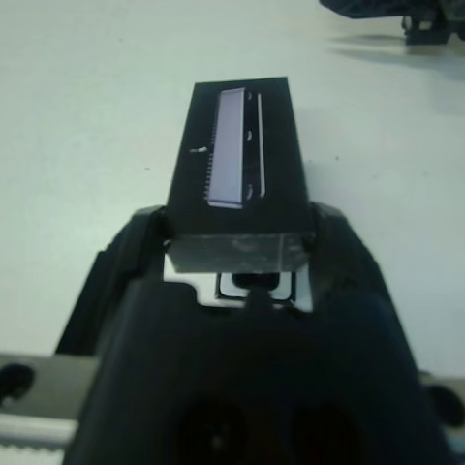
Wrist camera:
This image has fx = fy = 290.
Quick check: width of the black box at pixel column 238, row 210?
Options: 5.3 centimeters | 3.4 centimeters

5.3 centimeters

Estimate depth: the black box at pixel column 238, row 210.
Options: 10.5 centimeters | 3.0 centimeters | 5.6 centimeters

10.5 centimeters

